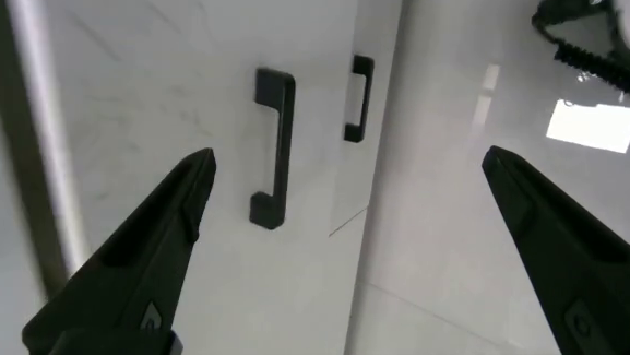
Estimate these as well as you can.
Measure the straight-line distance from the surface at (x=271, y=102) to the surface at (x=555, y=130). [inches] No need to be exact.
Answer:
17 inches
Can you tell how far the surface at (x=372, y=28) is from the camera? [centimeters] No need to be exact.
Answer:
Close to 39 centimeters.
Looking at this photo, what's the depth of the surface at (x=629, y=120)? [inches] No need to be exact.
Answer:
About 18 inches.
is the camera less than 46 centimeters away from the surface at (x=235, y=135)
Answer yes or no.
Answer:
Yes
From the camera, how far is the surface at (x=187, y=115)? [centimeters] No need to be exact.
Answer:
It's about 24 centimeters away.
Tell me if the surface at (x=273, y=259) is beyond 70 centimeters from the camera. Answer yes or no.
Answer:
No
